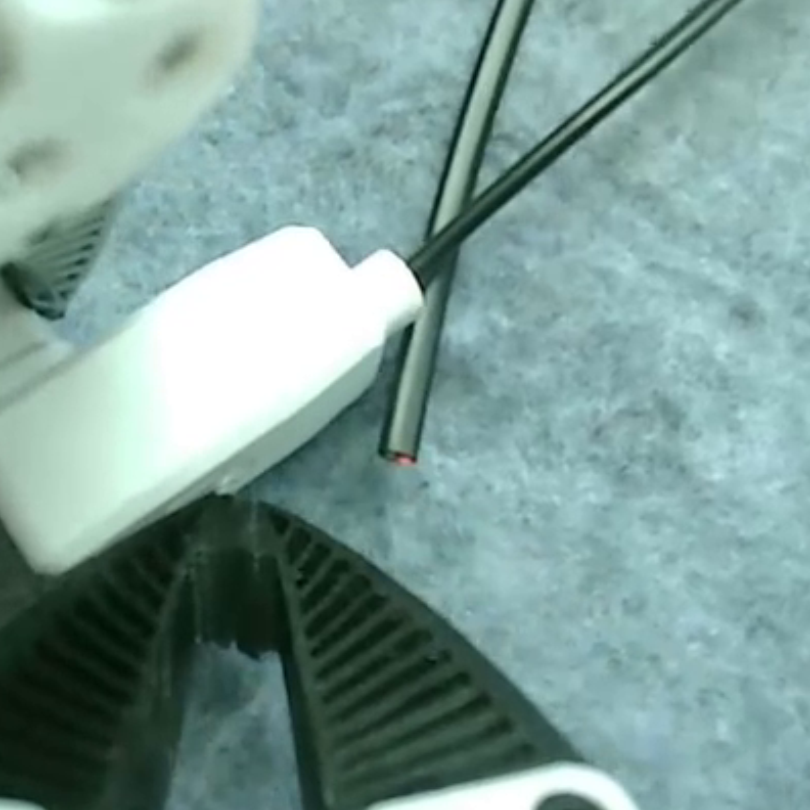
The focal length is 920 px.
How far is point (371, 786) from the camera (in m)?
0.079
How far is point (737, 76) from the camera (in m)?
0.143
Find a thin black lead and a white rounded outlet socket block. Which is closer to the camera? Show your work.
Thin black lead: at (639, 70), depth ≈ 14.2 cm
White rounded outlet socket block: at (185, 389), depth ≈ 11.5 cm
Comparison: 11.5 < 14.2
Closer: white rounded outlet socket block
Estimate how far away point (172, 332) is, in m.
0.116
